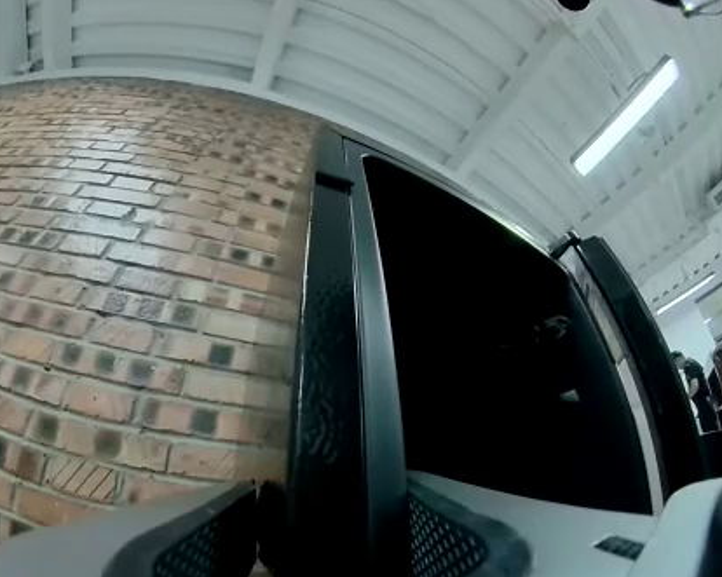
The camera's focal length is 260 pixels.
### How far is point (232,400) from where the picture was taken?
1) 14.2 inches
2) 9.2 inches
1

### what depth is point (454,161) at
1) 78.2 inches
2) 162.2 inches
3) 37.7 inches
1

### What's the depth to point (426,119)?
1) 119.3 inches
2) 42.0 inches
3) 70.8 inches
3

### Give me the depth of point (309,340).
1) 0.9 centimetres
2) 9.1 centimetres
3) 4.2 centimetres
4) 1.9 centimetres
2

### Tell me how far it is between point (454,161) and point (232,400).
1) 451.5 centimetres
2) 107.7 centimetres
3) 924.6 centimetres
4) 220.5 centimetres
4

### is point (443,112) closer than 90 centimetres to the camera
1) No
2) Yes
1

